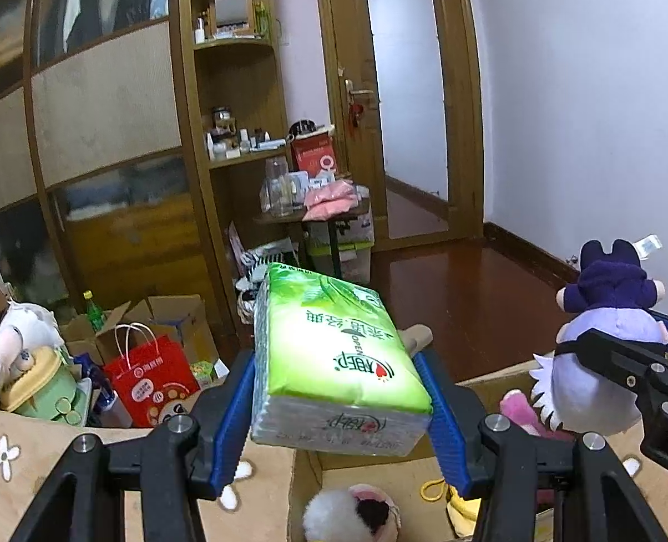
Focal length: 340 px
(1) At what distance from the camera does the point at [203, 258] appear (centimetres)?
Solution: 126 cm.
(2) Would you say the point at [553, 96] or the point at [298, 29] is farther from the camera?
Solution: The point at [298, 29].
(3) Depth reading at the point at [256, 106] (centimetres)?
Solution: 126 cm.
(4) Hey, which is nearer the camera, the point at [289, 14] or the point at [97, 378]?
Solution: The point at [97, 378].
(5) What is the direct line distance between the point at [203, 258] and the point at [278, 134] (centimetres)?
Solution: 59 cm.
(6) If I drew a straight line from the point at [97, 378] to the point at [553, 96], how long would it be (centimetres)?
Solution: 209 cm.
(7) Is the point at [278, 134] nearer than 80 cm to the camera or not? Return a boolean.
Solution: False
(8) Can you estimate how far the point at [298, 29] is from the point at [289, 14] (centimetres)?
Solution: 11 cm.
